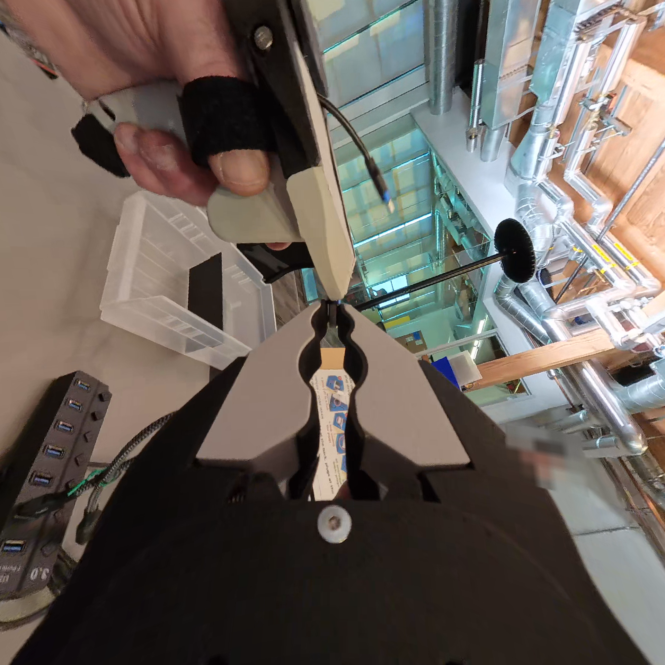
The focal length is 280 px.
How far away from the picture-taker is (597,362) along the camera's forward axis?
8.351 feet

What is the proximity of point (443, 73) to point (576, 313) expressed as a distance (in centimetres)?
355.9

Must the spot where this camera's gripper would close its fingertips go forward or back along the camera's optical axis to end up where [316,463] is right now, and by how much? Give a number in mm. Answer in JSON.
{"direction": "forward", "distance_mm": 187}

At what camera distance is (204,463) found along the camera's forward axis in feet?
0.208

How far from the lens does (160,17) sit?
9.4 cm

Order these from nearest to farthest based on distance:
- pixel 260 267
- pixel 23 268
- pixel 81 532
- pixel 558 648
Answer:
pixel 558 648 < pixel 81 532 < pixel 23 268 < pixel 260 267

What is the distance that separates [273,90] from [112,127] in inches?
3.84

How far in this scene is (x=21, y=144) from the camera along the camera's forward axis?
12.85 inches

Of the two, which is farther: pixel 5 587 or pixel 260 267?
pixel 260 267

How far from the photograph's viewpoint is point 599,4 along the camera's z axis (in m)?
1.815

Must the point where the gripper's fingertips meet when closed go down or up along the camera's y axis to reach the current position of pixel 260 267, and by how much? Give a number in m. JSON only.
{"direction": "up", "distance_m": 0.342}

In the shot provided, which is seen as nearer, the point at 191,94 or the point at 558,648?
the point at 558,648

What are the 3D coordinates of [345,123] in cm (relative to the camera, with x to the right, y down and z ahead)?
(0.7, -11.6, 15.5)

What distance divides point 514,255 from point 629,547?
3.822 meters

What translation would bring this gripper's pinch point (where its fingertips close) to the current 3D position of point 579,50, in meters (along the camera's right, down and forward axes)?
(1.668, -1.895, 1.734)

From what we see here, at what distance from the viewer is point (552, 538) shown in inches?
2.03

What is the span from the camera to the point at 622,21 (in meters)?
1.835

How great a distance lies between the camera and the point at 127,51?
0.108 metres

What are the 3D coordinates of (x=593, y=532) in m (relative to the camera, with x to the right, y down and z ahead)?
(3.010, 2.307, 3.218)

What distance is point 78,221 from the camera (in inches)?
14.27

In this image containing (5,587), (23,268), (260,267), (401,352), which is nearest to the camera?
(401,352)

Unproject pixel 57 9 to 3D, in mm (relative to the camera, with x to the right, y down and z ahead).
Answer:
(-100, -117, 101)

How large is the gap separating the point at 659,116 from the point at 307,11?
3.548 m

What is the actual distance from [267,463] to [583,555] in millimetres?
4904

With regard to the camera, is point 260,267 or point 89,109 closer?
point 89,109

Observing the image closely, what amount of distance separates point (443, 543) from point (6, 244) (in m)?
0.436

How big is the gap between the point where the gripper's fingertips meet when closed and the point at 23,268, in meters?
0.350
